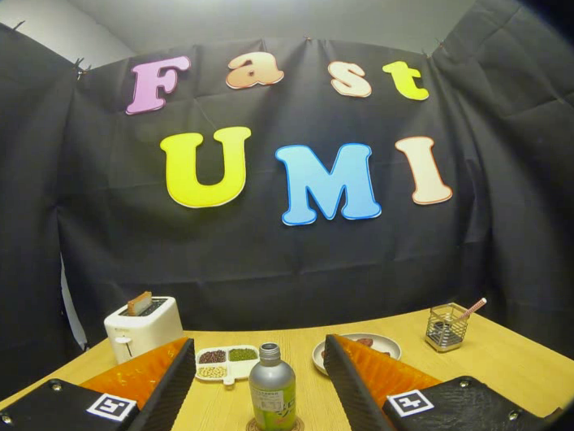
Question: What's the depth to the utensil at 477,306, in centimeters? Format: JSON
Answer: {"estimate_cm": 42}

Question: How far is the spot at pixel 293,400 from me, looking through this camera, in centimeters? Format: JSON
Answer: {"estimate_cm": 28}

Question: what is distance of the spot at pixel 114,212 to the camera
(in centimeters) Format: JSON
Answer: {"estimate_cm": 77}

